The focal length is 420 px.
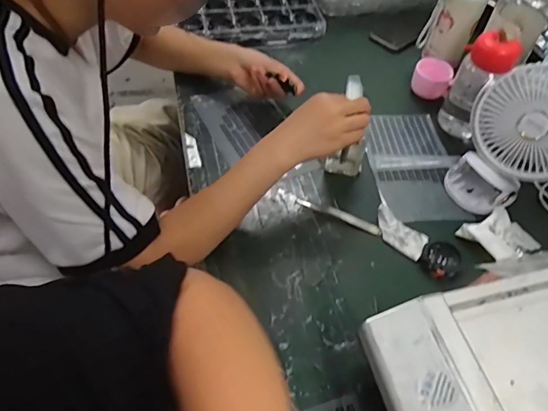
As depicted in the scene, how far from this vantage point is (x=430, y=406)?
0.32m

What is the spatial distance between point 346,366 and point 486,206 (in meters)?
0.33

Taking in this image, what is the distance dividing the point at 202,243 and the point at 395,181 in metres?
0.32

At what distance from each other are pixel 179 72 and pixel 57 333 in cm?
61.5

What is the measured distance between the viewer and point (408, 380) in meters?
0.34

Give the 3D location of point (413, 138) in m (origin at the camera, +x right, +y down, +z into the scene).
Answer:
(0.235, -0.112, 0.698)

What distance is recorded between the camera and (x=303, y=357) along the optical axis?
475 mm

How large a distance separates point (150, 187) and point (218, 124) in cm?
39.8

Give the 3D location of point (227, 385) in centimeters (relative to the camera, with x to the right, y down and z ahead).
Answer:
(-2.8, 11.1, 26.4)

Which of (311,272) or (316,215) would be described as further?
(316,215)

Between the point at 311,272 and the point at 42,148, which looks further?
the point at 311,272

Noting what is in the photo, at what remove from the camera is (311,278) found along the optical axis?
0.54 metres

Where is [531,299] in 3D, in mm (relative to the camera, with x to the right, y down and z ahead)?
(231, 84, 369)

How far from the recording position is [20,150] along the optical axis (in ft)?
1.37

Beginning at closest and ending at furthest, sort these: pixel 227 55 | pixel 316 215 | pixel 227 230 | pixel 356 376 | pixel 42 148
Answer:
pixel 42 148, pixel 356 376, pixel 227 230, pixel 316 215, pixel 227 55

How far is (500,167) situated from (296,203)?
0.30m

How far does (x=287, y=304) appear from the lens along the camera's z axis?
51.4 centimetres

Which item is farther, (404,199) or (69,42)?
(404,199)

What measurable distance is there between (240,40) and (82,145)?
504 millimetres

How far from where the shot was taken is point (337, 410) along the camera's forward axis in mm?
444

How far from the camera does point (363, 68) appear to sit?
0.88 metres

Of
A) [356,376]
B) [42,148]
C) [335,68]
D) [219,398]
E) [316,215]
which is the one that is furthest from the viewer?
[335,68]

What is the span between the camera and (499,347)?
1.117 ft
